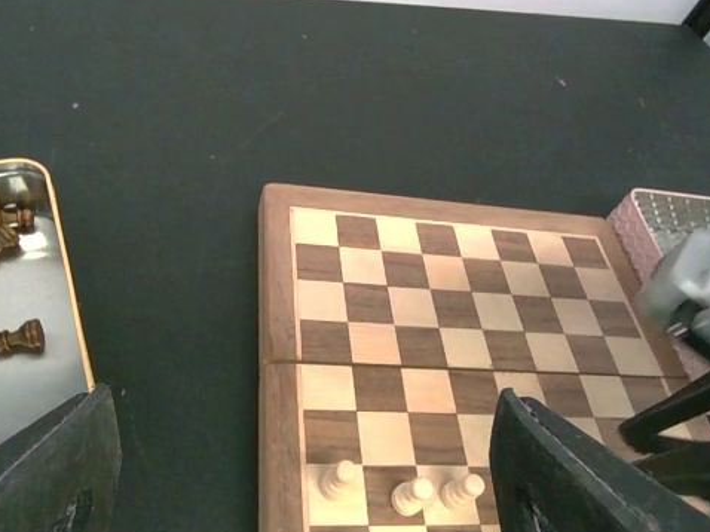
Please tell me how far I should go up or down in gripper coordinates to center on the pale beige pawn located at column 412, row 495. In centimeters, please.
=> down by 17.1
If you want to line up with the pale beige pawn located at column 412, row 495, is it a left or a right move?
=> right
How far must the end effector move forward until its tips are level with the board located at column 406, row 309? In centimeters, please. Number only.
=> 24.8
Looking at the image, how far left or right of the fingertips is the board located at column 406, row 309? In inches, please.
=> right by 2.5
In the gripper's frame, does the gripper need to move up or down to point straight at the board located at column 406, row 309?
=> down
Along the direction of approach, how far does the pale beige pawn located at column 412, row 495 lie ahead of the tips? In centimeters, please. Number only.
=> 12.9
